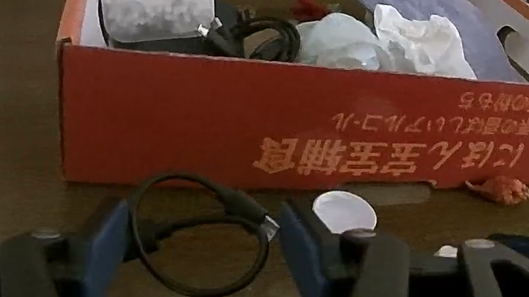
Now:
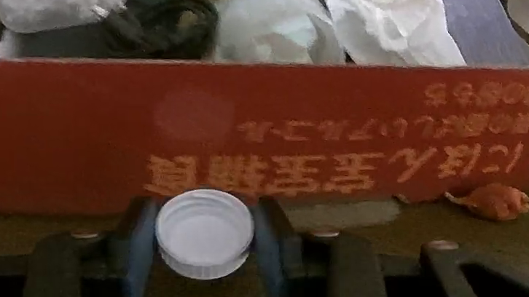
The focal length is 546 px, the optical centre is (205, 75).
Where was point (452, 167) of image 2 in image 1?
[472, 159]
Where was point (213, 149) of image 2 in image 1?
[310, 134]
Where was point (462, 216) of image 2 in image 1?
[477, 201]
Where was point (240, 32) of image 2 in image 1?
[323, 53]
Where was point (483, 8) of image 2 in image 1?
[487, 46]
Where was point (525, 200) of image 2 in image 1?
[525, 189]
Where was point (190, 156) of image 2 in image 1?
[292, 139]
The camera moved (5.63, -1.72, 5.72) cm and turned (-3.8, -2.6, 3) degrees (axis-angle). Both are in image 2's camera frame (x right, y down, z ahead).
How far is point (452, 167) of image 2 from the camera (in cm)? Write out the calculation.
Match in image 1: (472, 159)
Lens distortion: too large to triangulate
Depth: about 20.2 cm
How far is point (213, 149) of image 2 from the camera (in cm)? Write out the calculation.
Match in image 1: (310, 134)
Lens distortion: small
Corrected for the turn = (310, 134) rotated by (3.8, 2.6, -3) degrees = (337, 92)
Disparity in x = 337 - 213 = 124 px
Pixels from centre = 337 - 205 = 132 px
Depth = (focal length * move right - pixels from centre * move ahead) / disparity = (546 * 5.63 - 132 * 5.72) / 124 = (3073.98 - 755.04) / 124 = 2318.94 / 124 = 18.7 cm
